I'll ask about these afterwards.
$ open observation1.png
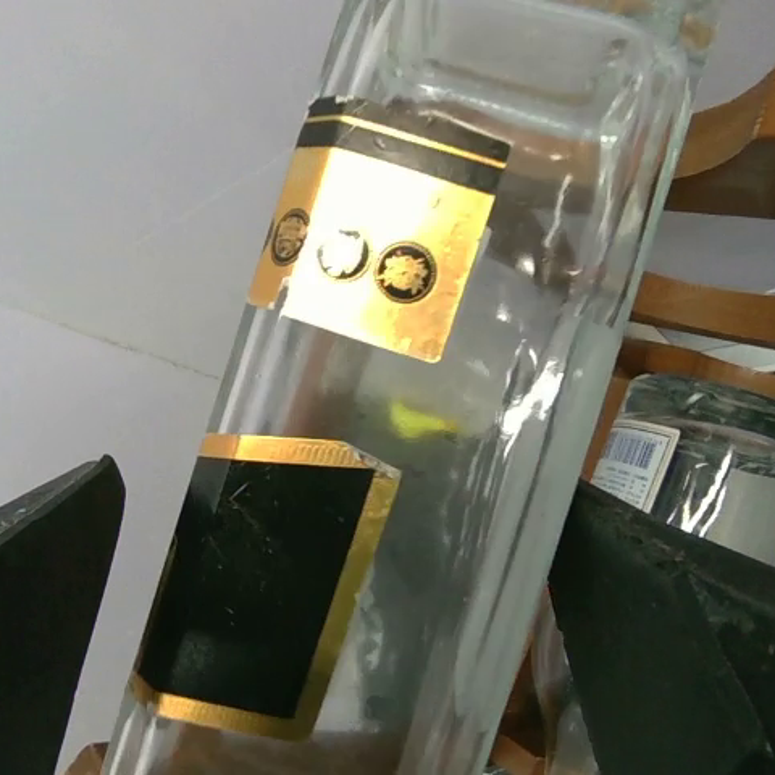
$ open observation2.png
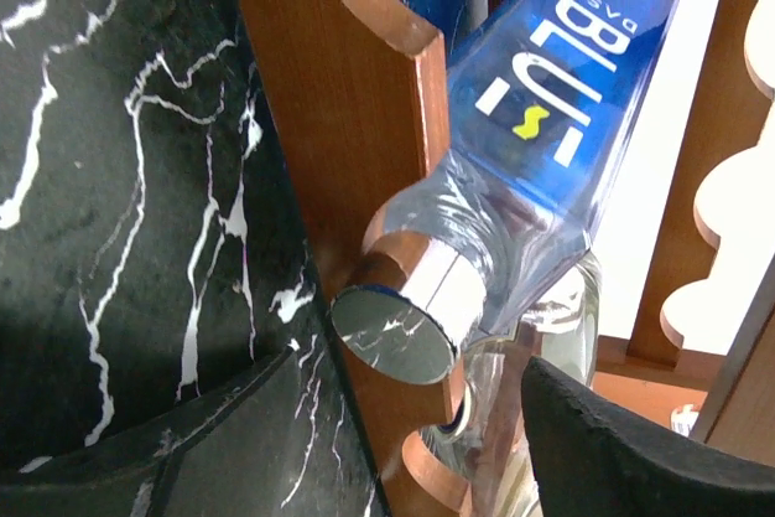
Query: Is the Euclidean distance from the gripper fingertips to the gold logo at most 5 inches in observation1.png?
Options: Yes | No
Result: Yes
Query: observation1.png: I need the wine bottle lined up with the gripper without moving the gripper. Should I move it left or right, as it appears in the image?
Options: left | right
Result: left
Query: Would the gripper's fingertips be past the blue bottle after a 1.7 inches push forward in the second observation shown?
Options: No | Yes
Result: Yes
